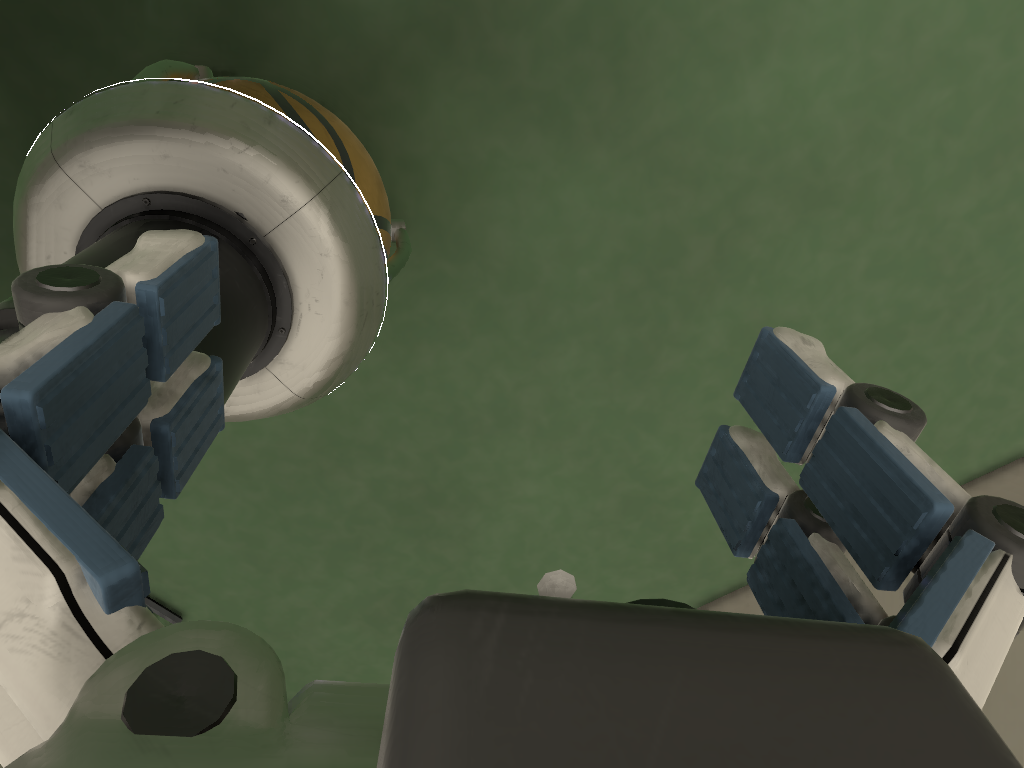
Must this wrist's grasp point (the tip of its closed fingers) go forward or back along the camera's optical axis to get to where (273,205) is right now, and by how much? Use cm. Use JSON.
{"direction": "forward", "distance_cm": 42.8}

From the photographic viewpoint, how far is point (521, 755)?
0.03 meters

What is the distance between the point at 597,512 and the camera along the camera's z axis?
1326 mm

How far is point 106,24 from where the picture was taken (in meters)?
0.83

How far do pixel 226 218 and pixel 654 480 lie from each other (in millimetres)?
968

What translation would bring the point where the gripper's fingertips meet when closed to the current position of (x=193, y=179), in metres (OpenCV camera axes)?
(-0.277, -0.179, 0.411)

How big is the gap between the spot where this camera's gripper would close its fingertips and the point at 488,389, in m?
1.01

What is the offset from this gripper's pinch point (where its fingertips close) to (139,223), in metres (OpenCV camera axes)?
(-0.314, -0.136, 0.394)

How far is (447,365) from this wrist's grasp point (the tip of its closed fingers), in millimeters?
982

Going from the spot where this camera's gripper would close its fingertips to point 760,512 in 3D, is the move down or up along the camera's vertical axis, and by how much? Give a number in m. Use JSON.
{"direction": "down", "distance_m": 0.030}

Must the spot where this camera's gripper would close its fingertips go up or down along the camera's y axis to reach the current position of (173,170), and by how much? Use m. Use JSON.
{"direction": "up", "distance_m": 0.186}

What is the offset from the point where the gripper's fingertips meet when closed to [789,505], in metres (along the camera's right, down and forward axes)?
(0.065, 0.028, -0.014)

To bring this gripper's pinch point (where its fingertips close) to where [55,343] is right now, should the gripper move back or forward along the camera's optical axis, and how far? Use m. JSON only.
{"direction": "back", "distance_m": 0.063}

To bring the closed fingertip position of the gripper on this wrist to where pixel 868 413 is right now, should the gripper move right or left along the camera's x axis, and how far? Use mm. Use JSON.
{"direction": "right", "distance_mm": 72}

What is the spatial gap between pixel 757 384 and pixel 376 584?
1.37 metres

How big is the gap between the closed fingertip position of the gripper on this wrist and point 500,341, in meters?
0.96

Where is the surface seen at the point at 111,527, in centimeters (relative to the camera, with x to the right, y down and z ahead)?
(-6.4, 2.3, 10.1)

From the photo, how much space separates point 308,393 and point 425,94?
0.48 meters

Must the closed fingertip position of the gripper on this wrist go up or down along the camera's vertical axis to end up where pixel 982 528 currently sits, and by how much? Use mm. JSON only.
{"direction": "down", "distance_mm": 23}

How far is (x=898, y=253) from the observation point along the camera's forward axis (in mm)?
1067
